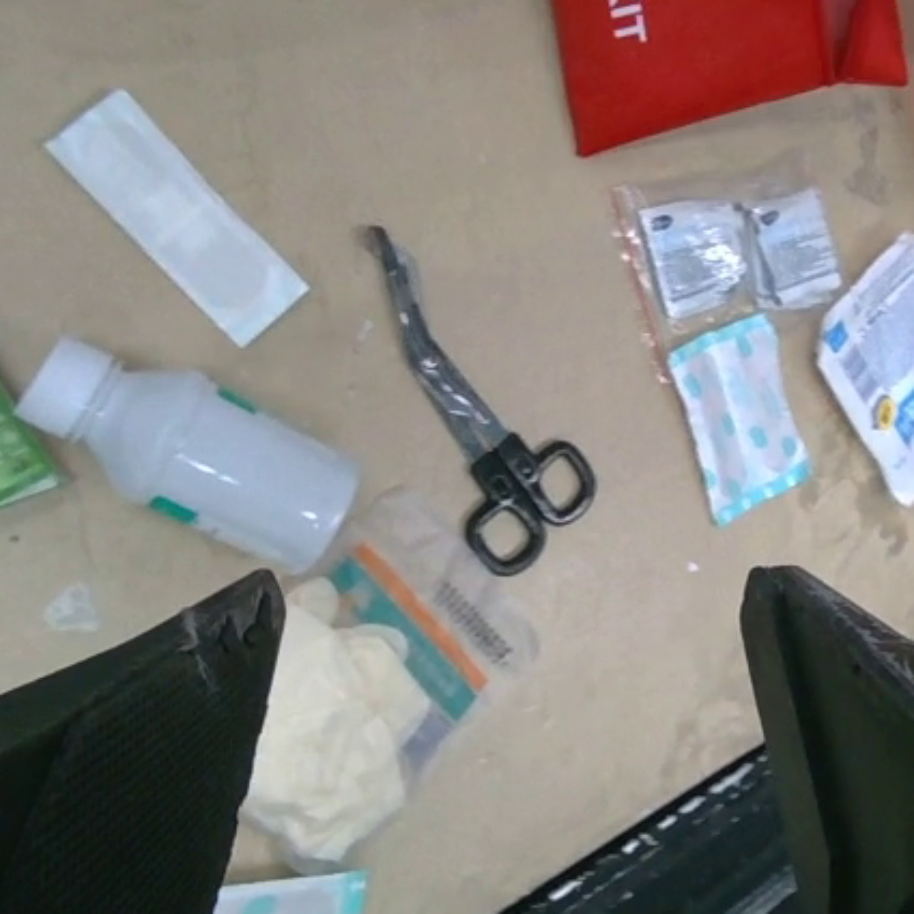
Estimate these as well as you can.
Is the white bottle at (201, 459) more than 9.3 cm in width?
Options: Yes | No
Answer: No
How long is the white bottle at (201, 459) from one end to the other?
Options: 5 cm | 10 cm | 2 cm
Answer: 10 cm
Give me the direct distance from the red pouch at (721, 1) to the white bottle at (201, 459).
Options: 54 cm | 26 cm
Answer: 26 cm
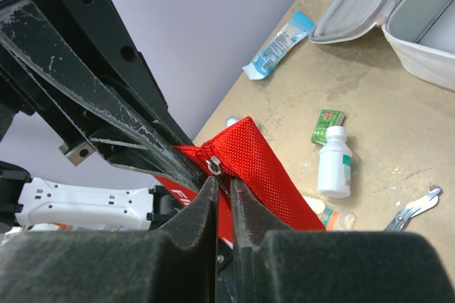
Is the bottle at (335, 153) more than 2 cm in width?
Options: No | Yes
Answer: Yes
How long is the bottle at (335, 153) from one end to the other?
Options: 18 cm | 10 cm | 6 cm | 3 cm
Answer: 10 cm
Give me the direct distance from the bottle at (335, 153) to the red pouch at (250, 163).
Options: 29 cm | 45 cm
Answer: 29 cm
